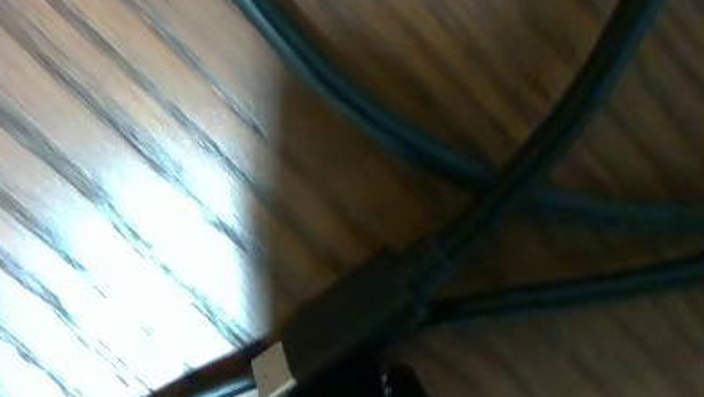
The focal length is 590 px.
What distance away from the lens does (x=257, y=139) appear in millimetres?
86

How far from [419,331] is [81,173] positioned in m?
0.057

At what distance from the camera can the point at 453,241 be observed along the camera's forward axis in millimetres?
87

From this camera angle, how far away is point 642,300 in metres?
0.092

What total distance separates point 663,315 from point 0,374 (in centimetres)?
11.0

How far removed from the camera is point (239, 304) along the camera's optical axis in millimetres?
94

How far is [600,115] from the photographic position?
0.276ft

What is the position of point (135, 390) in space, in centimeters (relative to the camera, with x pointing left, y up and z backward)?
(3.6, -3.2, -9.9)

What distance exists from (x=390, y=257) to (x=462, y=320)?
0.051ft

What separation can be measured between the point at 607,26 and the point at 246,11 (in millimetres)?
50

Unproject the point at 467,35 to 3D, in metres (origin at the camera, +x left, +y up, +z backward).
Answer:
(-0.016, 0.023, -0.081)

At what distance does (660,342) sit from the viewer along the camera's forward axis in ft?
0.308

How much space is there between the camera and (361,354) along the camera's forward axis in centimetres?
9.1

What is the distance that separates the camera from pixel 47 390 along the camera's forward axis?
9.9 cm

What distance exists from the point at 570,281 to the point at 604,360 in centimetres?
1.6

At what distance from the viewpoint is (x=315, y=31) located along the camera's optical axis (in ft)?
0.268

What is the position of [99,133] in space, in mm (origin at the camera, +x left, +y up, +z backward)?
(37, 10, -86)

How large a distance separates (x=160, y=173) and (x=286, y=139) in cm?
2.0
